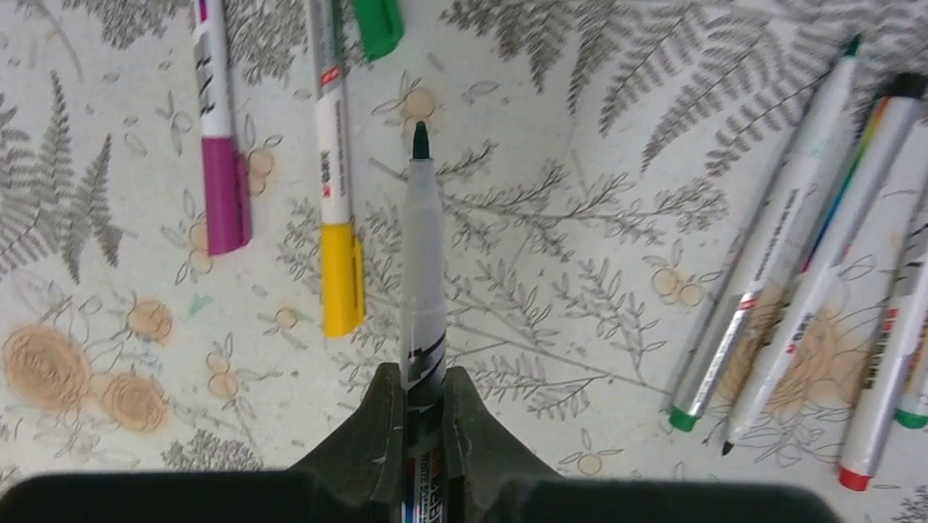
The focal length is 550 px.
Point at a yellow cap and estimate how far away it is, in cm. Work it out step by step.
Position in the image: (340, 247)
Edges: (340, 224), (345, 333)
Apparent span = sqrt((345 - 340)^2 + (333 - 224)^2) = 109 px
Actual span ≈ 4.0 cm
Depth = focal length * actual span / apparent span = 550 * 4.0 / 109 = 20.2 cm
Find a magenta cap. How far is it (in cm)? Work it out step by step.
Position in the image: (224, 164)
Edges: (222, 138), (230, 250)
Apparent span = sqrt((230 - 222)^2 + (250 - 138)^2) = 112 px
Actual span ≈ 3.9 cm
Depth = focal length * actual span / apparent span = 550 * 3.9 / 112 = 19.2 cm
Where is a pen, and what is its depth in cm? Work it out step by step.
Position in the image: (763, 247)
Edges: (678, 429), (860, 38)
Apparent span = sqrt((860 - 678)^2 + (429 - 38)^2) = 431 px
Actual span ≈ 13.6 cm
Depth = focal length * actual span / apparent span = 550 * 13.6 / 431 = 17.4 cm
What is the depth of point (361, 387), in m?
0.218
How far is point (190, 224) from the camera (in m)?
0.207
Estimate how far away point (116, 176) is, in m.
0.205
